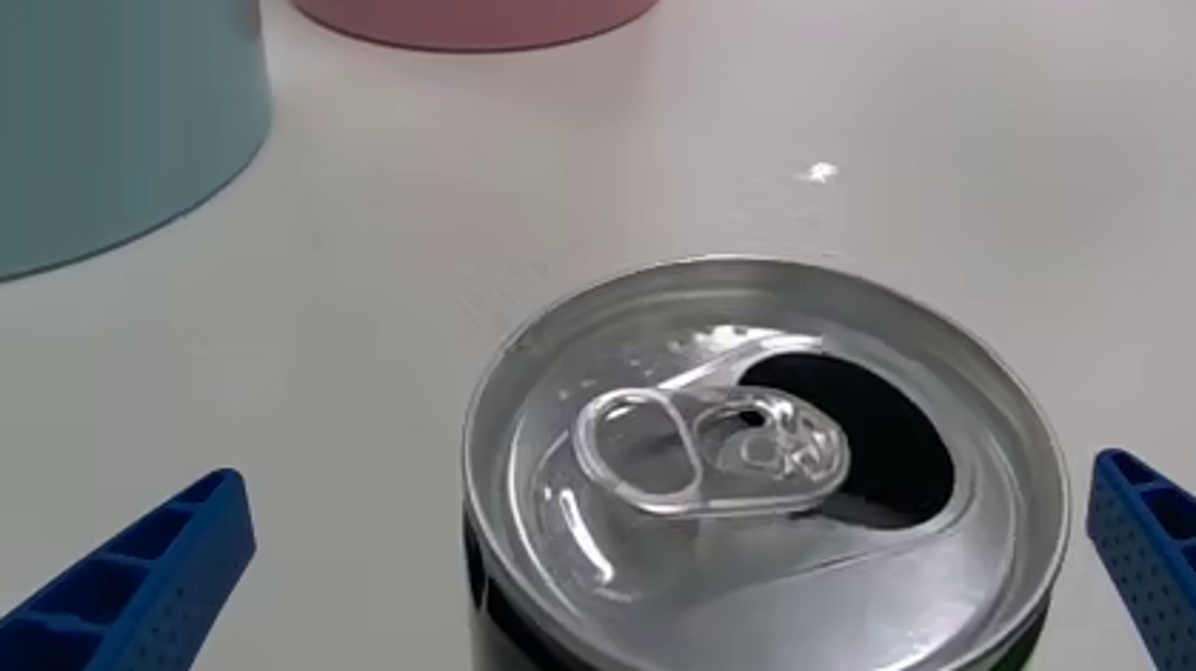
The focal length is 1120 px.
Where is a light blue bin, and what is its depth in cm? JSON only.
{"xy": [129, 35], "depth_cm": 26.5}
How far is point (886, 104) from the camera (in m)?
0.371
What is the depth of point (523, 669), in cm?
8.6
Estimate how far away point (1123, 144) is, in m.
0.355
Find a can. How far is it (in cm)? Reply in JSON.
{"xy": [749, 638], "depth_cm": 8.2}
